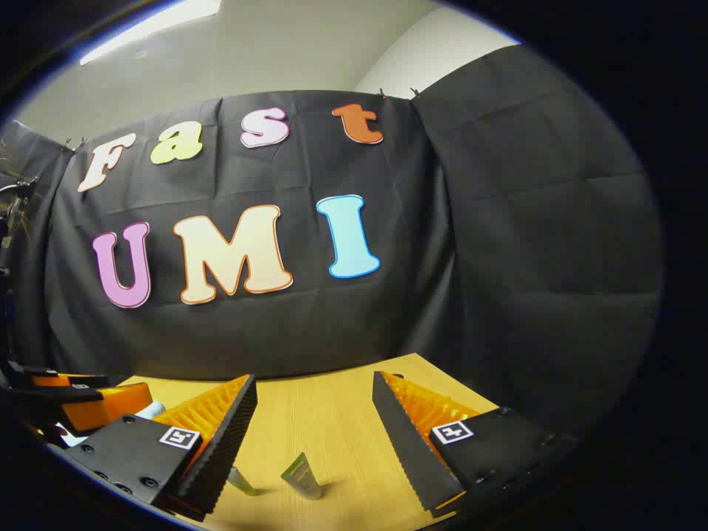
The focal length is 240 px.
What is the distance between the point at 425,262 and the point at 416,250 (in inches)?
2.30

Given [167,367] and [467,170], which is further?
[467,170]

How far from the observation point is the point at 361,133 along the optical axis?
2.766 feet

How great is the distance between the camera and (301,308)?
2.287 ft

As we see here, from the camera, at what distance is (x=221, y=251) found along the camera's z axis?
2.103 ft

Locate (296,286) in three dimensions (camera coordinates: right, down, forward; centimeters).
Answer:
(-17.1, 7.2, 69.9)

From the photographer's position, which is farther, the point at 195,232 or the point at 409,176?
the point at 409,176

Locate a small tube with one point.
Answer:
[303,476]

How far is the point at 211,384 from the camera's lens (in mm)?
581

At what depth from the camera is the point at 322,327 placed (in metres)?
0.713

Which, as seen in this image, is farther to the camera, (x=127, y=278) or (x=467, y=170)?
(x=467, y=170)

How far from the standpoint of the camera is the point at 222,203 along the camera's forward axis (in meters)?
0.665

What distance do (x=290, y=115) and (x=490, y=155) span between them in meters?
0.797

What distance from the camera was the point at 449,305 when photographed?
85.6cm

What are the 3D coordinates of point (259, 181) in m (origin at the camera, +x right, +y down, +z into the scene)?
(-0.308, -0.329, 0.716)

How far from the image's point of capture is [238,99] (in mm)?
733

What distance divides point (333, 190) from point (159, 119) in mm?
915

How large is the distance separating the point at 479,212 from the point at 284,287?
73.0 centimetres
